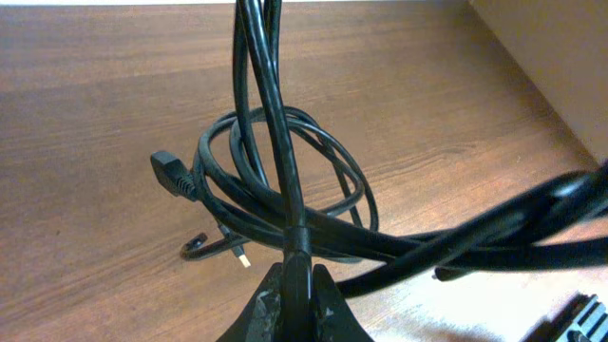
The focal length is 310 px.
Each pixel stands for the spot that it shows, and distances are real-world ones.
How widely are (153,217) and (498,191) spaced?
603 millimetres

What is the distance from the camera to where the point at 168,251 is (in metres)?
0.359

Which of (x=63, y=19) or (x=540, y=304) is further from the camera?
(x=540, y=304)

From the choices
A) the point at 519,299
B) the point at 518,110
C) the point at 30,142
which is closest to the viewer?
the point at 30,142

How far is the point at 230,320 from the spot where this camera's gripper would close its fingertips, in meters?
0.300

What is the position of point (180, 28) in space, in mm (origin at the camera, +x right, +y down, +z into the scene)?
(-207, -237, 508)

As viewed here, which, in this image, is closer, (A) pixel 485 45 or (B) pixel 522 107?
(B) pixel 522 107

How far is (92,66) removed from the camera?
428mm

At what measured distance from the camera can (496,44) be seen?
86.4cm

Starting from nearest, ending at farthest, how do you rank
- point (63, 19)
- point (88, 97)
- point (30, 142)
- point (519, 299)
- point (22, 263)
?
point (22, 263), point (30, 142), point (88, 97), point (63, 19), point (519, 299)

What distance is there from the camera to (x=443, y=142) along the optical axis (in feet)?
1.978

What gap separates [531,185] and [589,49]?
0.388 m

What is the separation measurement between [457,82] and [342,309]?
30.31 inches

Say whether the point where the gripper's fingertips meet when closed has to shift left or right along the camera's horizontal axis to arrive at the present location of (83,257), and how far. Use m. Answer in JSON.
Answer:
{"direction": "left", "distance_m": 0.237}

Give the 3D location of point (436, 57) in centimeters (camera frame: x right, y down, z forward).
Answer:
(31.3, -27.1, 72.9)

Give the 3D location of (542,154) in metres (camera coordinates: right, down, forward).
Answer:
(0.547, -0.040, 0.702)

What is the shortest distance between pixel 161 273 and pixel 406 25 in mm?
740

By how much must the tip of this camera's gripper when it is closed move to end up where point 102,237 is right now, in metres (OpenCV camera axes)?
(-0.226, 0.041, 0.247)

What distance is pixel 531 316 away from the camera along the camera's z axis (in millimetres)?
494

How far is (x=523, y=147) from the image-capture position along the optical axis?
687 mm

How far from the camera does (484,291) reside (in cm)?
48.5

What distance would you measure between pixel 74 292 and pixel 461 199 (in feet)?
1.889

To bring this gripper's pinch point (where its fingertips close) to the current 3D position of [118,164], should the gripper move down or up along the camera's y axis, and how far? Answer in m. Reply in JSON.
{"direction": "up", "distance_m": 0.042}

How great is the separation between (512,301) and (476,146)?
296mm

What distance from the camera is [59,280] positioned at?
31.3cm

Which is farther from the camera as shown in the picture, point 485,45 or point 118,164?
point 485,45

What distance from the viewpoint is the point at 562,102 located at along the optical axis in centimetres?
79.3
